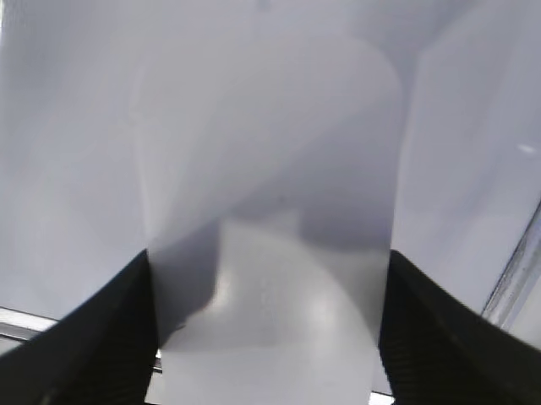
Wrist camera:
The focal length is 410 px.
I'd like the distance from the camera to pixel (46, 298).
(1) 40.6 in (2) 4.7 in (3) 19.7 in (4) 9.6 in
(4)

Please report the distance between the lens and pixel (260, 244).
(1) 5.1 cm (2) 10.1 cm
(2)

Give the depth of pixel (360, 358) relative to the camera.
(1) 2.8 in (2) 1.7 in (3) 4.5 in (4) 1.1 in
(3)

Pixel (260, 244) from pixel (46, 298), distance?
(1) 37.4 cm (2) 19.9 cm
(2)

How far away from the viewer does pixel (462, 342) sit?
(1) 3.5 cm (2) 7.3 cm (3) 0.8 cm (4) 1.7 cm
(2)

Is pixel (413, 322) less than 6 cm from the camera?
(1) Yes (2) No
(2)

